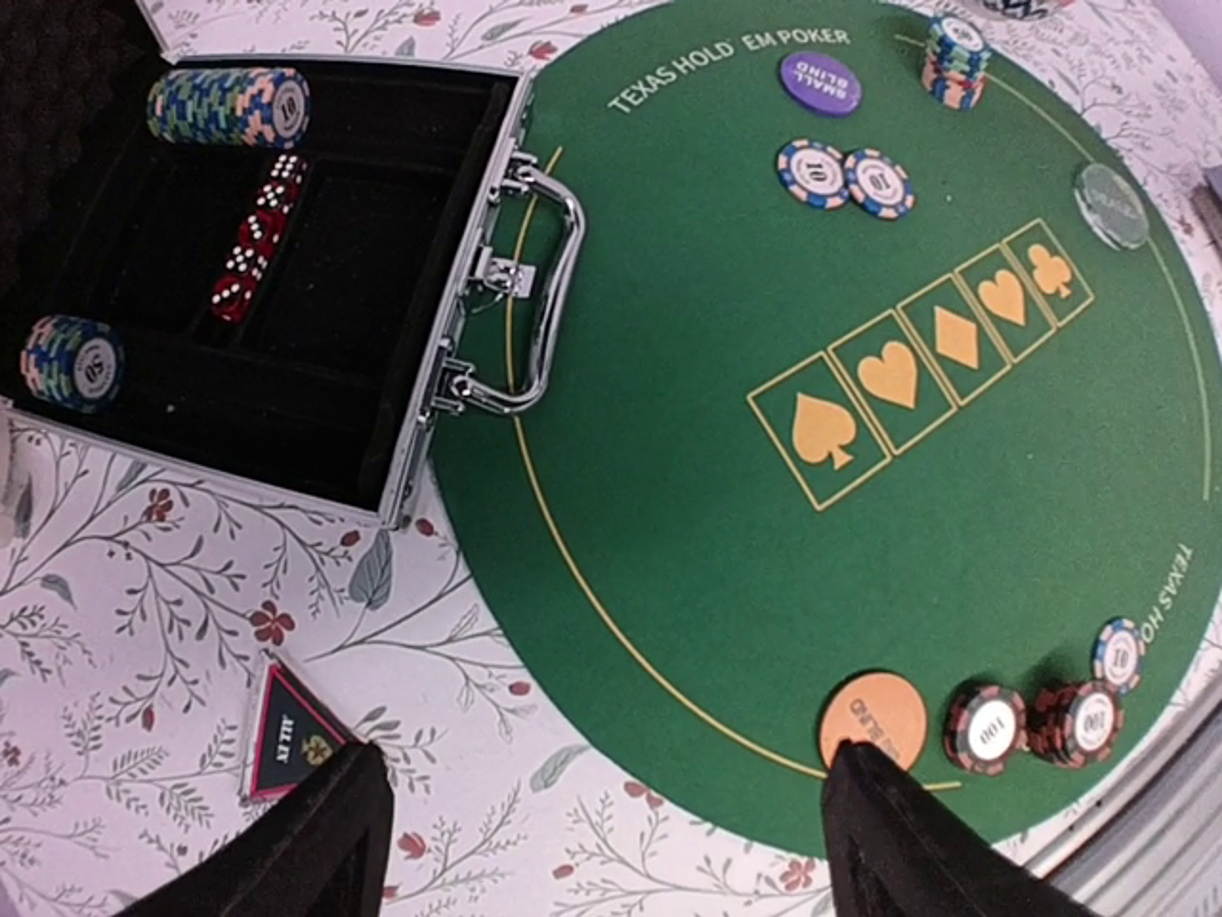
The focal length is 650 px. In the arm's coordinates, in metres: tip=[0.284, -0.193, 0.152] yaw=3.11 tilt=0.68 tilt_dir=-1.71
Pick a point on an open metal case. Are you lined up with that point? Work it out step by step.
Open metal case: at (411, 411)
Spot straight below the gripper: (577, 676)
Gap right in the picture: about -0.059 m
Gap up in the picture: about 0.092 m
Picture right, in the arm's axes = (cos(yaw), sin(yaw)) = (cos(3.11), sin(3.11)) = (-1.000, 0.032)
Picture up, in the arm's axes = (-sin(yaw), cos(yaw)) = (-0.032, -1.000)
Move = gap right * picture right + gap up * picture up = -0.059 * (-1.000, 0.032) + 0.092 * (-0.032, -1.000) = (0.056, -0.094) m
Target = tip + move = (0.284, -0.193) + (0.056, -0.094) = (0.340, -0.287) m
Length of the move = sqrt(0.056^2 + (-0.094)^2) = 0.109 m
Lined up (within 0.02 m)? 0.109 >= 0.02, so no
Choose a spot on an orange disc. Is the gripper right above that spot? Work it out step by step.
Orange disc: at (875, 717)
Spot straight below the gripper: (577, 676)
Gap right in the picture: about 0.119 m
Gap up in the picture: about -0.023 m
Picture right, in the arm's axes = (cos(yaw), sin(yaw)) = (cos(3.11), sin(3.11)) = (-1.000, 0.032)
Picture up, in the arm's axes = (-sin(yaw), cos(yaw)) = (-0.032, -1.000)
Move = gap right * picture right + gap up * picture up = 0.119 * (-1.000, 0.032) + (-0.023) * (-0.032, -1.000) = (-0.118, 0.027) m
Target = tip + move = (0.284, -0.193) + (-0.118, 0.027) = (0.166, -0.166) m
Length of the move = sqrt((-0.118)^2 + 0.027^2) = 0.121 m
Lined up (within 0.02 m)? 0.121 >= 0.02, so no
